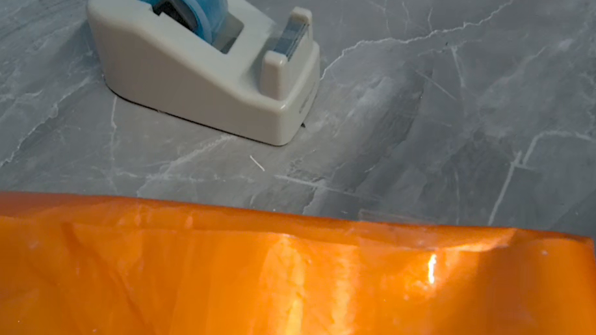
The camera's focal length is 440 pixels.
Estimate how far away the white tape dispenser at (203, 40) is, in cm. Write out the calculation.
True size ≈ 12.0 cm
Opposite edges: (88, 4), (319, 78)
Apparent size = √((319 − 88)² + (78 − 4)²) = 243 px
Depth = focal length × true size ÷ apparent size = 440 × 12.0 ÷ 243 = 21.7 cm
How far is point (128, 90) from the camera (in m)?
0.24
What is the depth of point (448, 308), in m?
0.11
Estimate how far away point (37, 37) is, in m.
0.28
